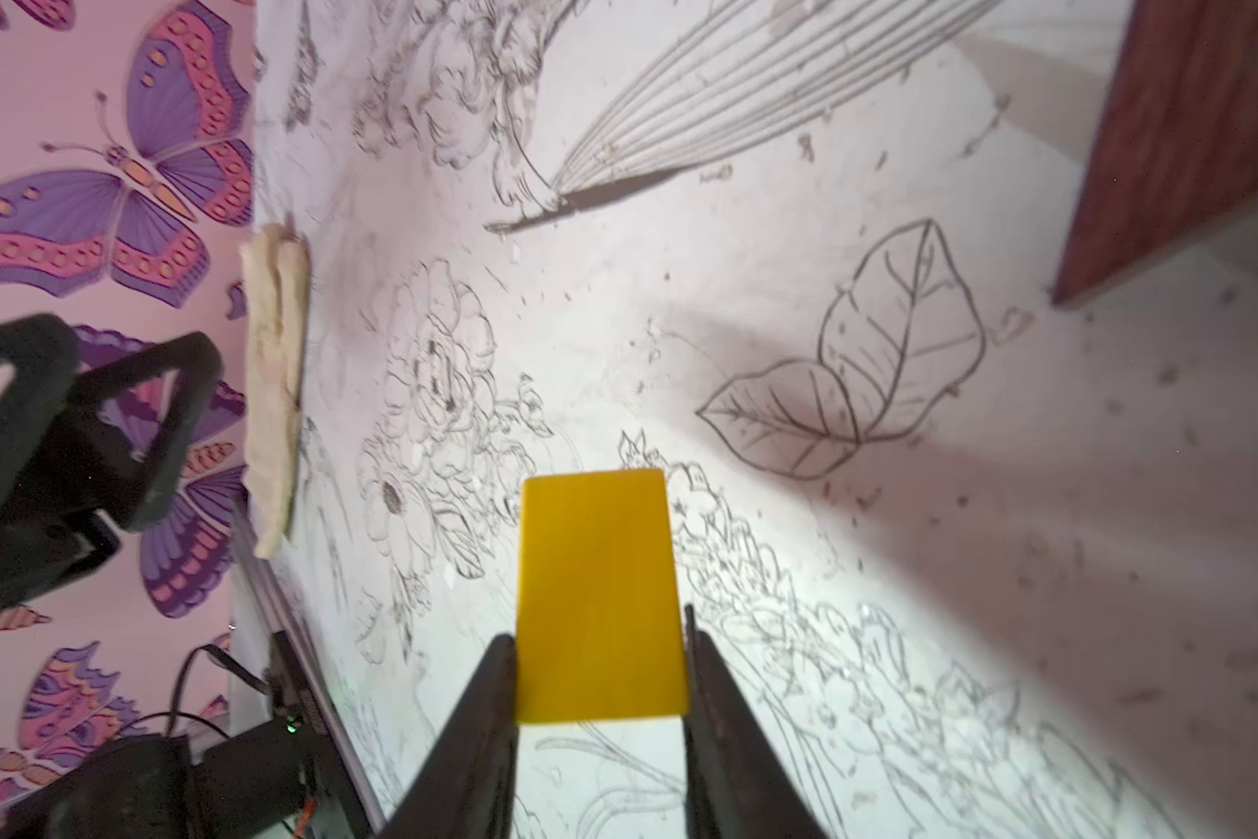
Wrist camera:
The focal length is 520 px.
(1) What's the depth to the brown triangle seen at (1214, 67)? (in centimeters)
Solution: 5.6 cm
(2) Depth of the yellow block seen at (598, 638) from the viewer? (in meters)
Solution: 0.090 m
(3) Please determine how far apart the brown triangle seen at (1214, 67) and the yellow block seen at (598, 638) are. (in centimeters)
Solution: 10.5 cm
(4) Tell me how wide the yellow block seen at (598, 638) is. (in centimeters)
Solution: 2.9 cm
